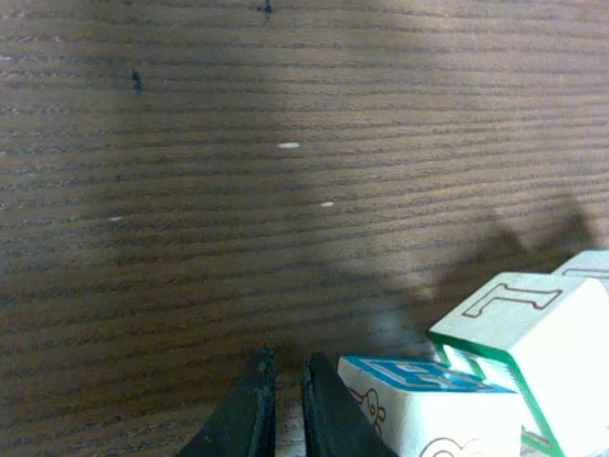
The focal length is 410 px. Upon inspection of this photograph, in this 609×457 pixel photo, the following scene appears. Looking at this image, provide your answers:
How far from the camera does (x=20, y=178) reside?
82mm

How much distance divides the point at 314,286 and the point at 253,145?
0.038m

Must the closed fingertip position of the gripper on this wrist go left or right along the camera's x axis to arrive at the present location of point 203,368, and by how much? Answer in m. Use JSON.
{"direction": "left", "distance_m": 0.018}

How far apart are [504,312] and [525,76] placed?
0.258ft

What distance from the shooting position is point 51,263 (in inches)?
3.29

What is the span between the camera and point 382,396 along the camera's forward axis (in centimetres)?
8.1

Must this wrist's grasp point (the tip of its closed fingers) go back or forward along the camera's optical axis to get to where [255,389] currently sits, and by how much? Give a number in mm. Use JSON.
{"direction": "back", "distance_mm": 22}

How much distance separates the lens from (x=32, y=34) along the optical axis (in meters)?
0.085

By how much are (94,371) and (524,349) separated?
9.1 cm

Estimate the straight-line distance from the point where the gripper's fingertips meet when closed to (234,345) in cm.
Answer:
1.3

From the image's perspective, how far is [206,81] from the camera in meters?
0.097

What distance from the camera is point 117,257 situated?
0.088 metres

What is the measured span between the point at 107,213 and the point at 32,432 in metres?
0.047

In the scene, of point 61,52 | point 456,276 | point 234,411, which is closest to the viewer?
point 234,411

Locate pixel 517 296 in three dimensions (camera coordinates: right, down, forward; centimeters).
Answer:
(5.4, 1.7, 10.6)

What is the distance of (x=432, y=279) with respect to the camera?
0.379 feet

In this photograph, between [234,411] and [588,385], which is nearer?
[234,411]

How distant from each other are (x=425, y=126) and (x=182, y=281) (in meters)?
0.079

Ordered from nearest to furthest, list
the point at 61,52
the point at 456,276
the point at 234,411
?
1. the point at 234,411
2. the point at 61,52
3. the point at 456,276

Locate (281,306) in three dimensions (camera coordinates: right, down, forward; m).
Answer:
(-0.006, 0.019, 0.100)

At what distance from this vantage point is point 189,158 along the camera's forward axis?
95mm

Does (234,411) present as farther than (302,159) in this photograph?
No

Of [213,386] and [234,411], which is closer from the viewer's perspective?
[234,411]

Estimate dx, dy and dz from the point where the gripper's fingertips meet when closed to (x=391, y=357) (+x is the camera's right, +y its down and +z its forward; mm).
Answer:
(28, 0, 15)

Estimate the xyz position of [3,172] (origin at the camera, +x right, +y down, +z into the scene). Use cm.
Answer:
(-6.2, -1.2, 8.2)

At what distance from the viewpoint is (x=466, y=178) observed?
0.122m
